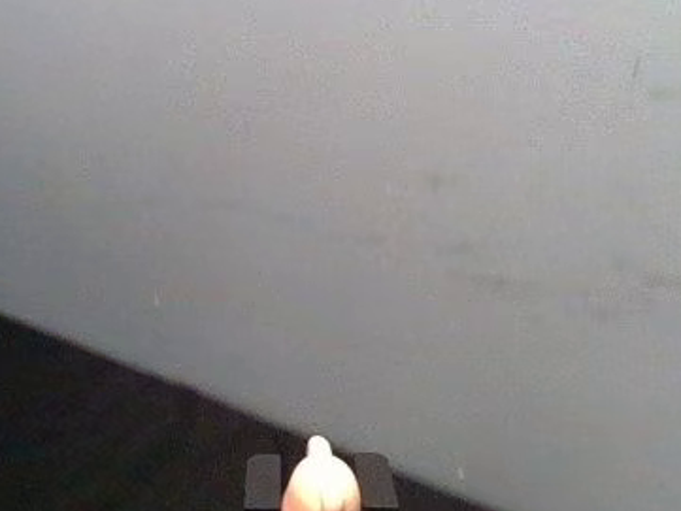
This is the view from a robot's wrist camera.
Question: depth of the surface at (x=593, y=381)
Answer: 43.2 cm

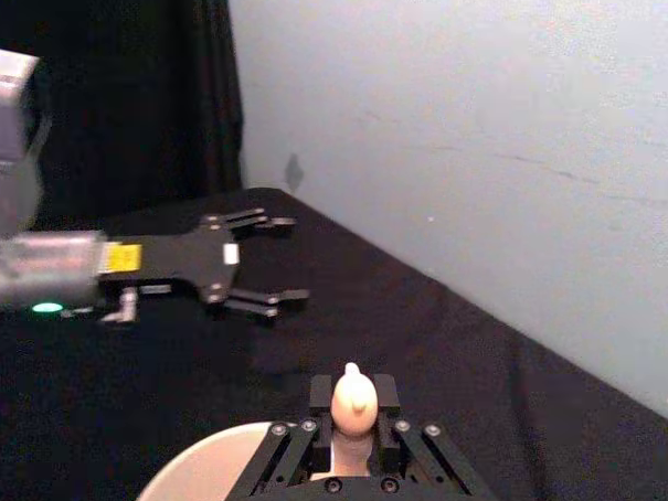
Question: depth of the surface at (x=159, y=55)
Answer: 81.5 cm

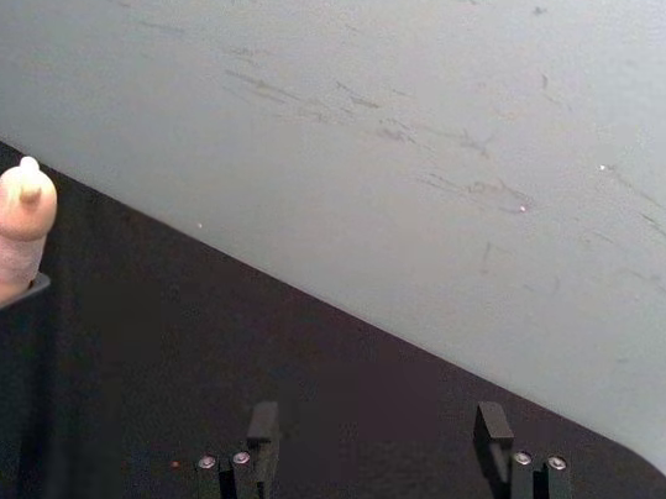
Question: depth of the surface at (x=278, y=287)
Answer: 44.5 cm

